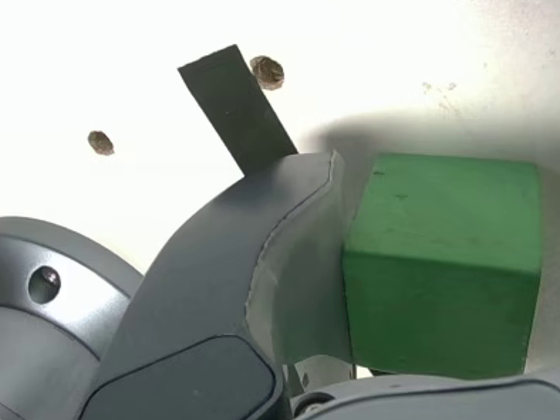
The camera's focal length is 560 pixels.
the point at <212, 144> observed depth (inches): 6.3
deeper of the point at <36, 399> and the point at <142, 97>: point at <36, 399>
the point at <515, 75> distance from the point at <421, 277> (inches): 2.0
